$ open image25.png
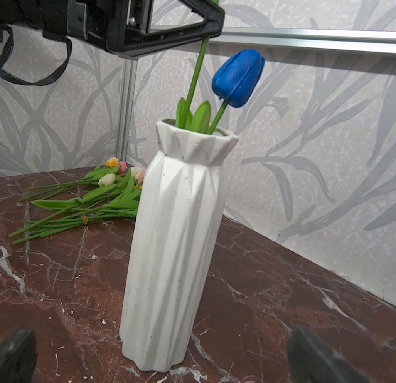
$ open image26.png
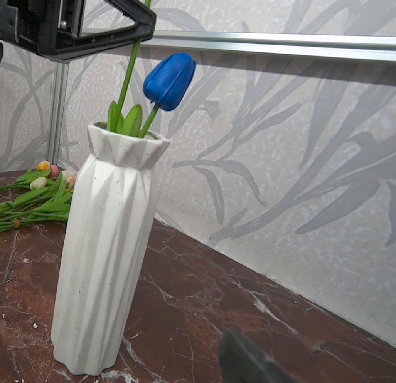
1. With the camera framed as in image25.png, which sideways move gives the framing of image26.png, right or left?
right
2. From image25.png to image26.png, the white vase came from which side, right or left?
right
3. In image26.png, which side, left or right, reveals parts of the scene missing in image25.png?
right
